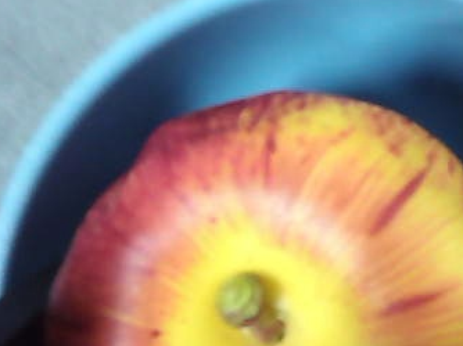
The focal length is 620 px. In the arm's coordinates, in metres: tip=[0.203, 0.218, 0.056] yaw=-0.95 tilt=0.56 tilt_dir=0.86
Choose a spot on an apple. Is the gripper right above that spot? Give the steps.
Apple: at (295, 271)
Where the gripper would land: (297, 254)
Error right in the image ≈ 0.006 m
Error up in the image ≈ 0.001 m
Image right, in the arm's axes = (cos(yaw), sin(yaw)) = (cos(-0.95), sin(-0.95)) = (0.582, -0.813)
Image up, in the arm's axes = (-sin(yaw), cos(yaw)) = (0.813, 0.582)
Move = error right * image right + error up * image up = 0.006 * (0.582, -0.813) + 0.001 * (0.813, 0.582) = (0.004, -0.004) m
Target = tip + move = (0.203, 0.218) + (0.004, -0.004) = (0.207, 0.214) m
Length of the move = sqrt(0.004^2 + (-0.004)^2) = 0.006 m
Lined up (within 0.02 m)? 0.006 < 0.02, so yes
